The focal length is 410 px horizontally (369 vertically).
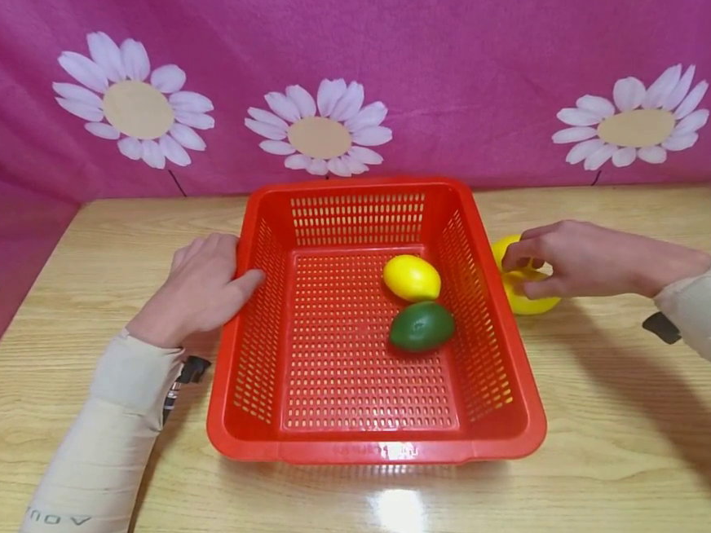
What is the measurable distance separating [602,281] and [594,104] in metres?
0.278

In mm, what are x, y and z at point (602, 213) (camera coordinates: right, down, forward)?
(353, -84, 618)

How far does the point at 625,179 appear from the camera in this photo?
25.07 inches

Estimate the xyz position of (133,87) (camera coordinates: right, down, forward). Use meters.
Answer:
(-0.261, -0.234, 0.466)

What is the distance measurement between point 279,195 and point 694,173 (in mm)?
574

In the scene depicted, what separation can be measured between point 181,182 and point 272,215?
0.213 m

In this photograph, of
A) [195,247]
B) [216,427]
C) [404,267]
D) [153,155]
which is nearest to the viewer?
[216,427]

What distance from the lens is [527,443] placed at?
0.313m

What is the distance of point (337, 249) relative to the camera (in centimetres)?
57.1

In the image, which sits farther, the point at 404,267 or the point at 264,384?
the point at 404,267

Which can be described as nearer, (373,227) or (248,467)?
(248,467)

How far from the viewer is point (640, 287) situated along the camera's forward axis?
0.354m

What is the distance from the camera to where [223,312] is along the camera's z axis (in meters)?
0.369

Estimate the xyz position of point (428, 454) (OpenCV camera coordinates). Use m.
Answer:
(0.055, 0.158, 0.310)

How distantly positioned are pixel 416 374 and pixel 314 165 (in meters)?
0.338

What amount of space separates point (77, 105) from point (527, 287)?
556 mm

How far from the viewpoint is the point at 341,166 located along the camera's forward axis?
1.888 ft

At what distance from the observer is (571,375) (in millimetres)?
456

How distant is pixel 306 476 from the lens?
389mm

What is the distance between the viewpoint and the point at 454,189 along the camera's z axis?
0.496 meters

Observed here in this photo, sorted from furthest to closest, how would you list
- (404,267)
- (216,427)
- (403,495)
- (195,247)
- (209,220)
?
1. (209,220)
2. (404,267)
3. (195,247)
4. (403,495)
5. (216,427)

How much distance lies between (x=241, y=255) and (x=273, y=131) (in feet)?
0.641
